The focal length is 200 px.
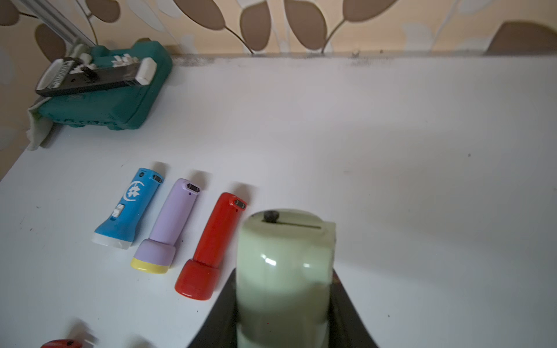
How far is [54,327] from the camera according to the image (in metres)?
0.277

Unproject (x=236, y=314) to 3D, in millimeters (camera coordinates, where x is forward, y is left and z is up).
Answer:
(76, 18, -53)

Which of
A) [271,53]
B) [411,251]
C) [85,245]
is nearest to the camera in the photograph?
[411,251]

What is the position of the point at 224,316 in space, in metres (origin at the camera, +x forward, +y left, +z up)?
(0.068, 0.020, -0.047)

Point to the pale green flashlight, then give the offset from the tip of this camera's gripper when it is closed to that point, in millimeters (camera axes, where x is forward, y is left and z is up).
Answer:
(283, 271), offset (-27, 1, 18)

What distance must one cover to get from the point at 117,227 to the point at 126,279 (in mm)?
73

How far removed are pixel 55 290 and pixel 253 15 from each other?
0.545m

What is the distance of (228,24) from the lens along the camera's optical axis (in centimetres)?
40.4

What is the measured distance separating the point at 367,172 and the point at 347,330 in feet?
0.806

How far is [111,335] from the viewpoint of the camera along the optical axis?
0.847 ft

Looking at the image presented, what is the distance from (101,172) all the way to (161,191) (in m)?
0.155

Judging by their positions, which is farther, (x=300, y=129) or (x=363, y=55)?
(x=363, y=55)

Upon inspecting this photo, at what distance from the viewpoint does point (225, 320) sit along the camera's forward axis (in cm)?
6.8

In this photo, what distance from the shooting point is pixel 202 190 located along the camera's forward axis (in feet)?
1.060

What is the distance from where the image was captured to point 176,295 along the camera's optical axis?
26.4 centimetres

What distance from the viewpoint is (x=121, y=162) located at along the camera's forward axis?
15.09 inches

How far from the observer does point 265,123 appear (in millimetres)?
355

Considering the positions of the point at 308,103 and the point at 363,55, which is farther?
the point at 363,55
